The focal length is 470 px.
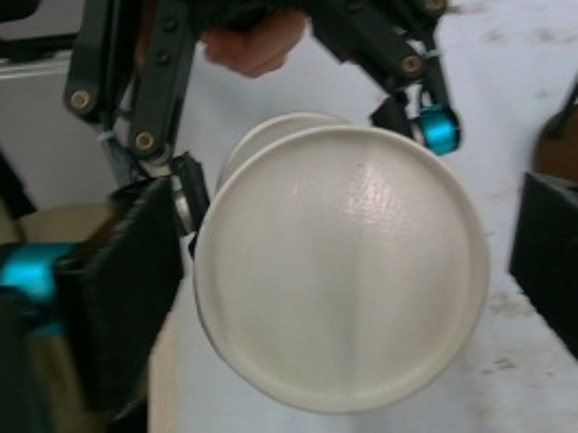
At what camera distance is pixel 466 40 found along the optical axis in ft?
1.15

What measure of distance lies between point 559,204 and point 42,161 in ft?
4.03

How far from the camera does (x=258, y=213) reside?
0.300 ft

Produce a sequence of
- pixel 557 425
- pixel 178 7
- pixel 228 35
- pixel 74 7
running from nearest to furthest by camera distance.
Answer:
pixel 178 7, pixel 228 35, pixel 557 425, pixel 74 7

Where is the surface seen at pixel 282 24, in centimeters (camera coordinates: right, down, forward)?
(-0.2, -7.3, 18.2)

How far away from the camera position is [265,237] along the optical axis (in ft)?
0.30

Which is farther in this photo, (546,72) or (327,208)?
(546,72)

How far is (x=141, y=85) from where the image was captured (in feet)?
0.47

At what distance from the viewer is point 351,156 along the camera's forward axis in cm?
9.1

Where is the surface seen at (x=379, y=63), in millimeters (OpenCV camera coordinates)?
(29, -48, 148)

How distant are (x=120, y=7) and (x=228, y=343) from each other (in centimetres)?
10.8

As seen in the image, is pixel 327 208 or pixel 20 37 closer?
pixel 327 208

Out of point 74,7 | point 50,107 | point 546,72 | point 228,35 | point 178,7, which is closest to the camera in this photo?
point 178,7

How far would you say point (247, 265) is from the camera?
92 mm

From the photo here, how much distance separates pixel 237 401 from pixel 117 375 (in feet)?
0.53

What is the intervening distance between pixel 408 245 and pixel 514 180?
0.22 meters

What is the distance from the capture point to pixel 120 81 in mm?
148

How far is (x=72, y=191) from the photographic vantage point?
3.534 feet

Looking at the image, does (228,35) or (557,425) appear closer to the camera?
(228,35)

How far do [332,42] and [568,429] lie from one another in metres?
0.20

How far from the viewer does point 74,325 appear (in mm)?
71

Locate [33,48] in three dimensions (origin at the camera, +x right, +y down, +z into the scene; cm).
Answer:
(-66.7, -43.9, 126.7)
